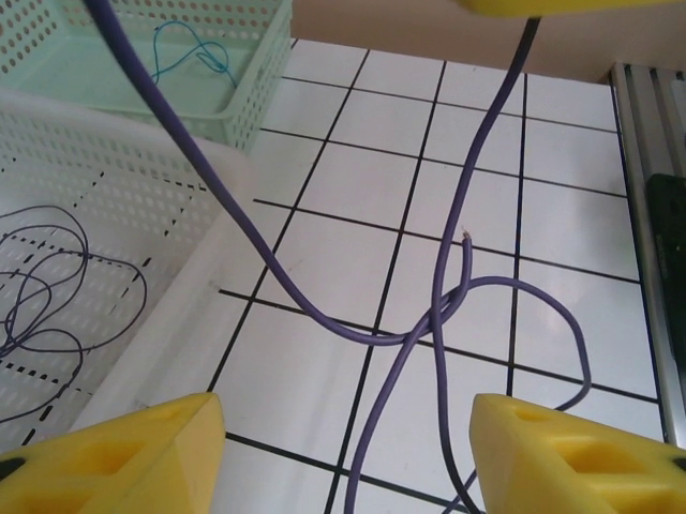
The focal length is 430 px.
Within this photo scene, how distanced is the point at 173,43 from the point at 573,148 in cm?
50.6

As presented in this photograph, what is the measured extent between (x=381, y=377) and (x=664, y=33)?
1.745 ft

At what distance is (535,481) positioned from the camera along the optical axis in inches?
2.57

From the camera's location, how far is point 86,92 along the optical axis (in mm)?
494

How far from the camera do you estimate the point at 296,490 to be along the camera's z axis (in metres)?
0.26

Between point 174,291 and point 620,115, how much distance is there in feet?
1.67

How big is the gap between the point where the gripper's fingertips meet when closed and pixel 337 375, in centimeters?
21.1

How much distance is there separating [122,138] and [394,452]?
0.935 feet

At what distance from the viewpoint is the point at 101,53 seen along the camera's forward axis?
542mm

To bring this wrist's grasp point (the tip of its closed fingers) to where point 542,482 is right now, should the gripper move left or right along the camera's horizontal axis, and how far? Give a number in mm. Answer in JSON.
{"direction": "right", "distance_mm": 29}

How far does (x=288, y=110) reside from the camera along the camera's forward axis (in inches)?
18.74

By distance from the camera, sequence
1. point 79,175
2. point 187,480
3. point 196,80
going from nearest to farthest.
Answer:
point 187,480 → point 79,175 → point 196,80

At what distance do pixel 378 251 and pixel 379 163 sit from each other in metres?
0.11

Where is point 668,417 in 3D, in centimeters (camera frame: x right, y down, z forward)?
(21.8, 10.5, 28.0)

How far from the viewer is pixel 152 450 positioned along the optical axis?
68 millimetres

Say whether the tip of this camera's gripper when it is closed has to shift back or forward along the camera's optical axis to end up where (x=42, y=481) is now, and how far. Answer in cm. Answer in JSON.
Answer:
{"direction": "back", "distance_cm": 3.4}

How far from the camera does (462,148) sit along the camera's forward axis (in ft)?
1.44

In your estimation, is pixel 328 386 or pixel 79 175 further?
pixel 79 175

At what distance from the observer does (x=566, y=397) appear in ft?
0.95

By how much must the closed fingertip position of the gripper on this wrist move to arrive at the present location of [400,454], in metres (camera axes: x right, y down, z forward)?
(0.036, 0.090, 0.175)

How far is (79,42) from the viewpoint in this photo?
0.56m

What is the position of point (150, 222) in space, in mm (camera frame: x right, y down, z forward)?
(-158, -31, 350)

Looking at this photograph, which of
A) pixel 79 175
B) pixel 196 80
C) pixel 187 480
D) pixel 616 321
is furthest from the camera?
pixel 196 80

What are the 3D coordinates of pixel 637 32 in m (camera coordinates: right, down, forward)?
(0.353, -0.270, 0.501)

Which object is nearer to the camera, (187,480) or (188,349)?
(187,480)

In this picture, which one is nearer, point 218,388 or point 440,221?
point 218,388
